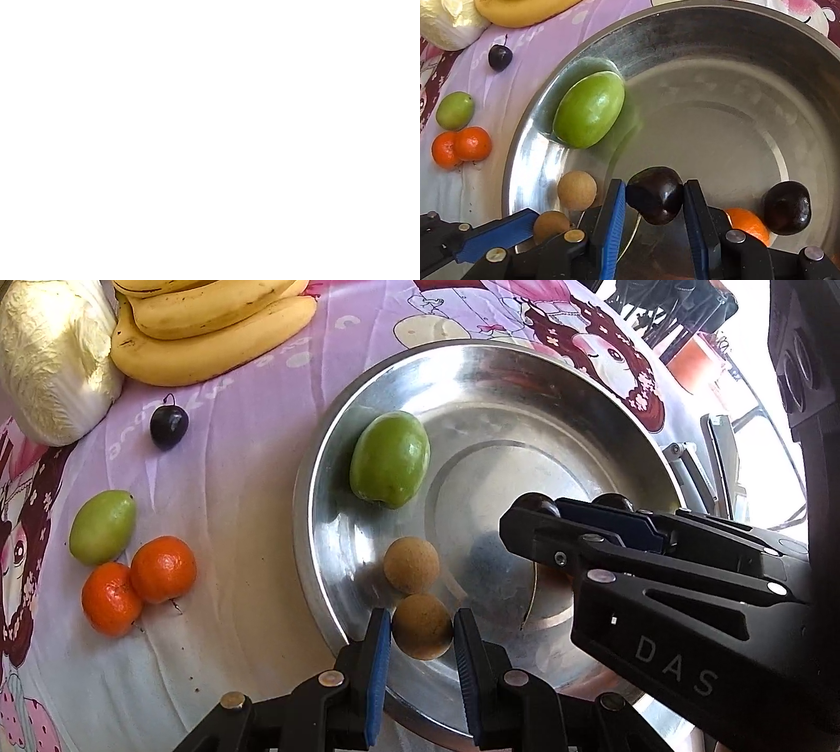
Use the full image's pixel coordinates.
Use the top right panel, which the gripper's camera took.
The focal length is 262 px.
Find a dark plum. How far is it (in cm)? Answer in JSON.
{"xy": [656, 199], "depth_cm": 11.4}
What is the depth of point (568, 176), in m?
0.16
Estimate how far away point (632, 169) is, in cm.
16.7
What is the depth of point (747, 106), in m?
0.16
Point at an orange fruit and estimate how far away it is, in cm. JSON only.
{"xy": [747, 222], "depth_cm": 11.0}
